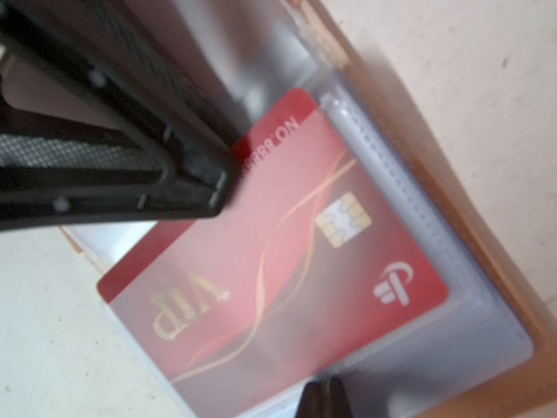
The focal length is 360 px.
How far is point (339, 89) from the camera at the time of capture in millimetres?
77

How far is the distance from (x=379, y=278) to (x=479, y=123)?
0.039 m

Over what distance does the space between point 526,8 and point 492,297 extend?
0.056 m

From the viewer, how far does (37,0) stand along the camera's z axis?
0.195ft

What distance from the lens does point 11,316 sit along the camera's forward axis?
0.169m

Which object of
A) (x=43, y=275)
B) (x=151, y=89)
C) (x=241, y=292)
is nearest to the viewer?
(x=151, y=89)

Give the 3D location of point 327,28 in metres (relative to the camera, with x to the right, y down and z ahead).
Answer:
(0.012, -0.040, 0.083)

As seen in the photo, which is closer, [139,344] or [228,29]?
[228,29]

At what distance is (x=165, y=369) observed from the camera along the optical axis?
0.372ft

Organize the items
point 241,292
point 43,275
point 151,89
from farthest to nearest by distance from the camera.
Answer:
point 43,275 → point 241,292 → point 151,89

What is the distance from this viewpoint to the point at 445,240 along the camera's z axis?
0.244 ft

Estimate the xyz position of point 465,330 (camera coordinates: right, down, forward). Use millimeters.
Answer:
(42, 25, 77)

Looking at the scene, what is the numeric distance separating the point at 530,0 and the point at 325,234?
61mm

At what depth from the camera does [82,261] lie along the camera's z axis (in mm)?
141

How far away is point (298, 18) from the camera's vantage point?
0.277ft

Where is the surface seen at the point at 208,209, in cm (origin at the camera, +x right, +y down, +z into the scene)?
(-1.6, 0.0, 8.7)

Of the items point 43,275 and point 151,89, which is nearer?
point 151,89

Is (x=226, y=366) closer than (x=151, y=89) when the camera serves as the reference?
No

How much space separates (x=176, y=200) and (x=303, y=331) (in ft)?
0.141

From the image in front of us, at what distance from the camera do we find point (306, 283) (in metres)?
0.088

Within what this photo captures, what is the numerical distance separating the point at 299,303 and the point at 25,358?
0.466 ft

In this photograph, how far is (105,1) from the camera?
8.0 centimetres

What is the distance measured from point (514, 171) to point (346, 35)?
0.047 meters
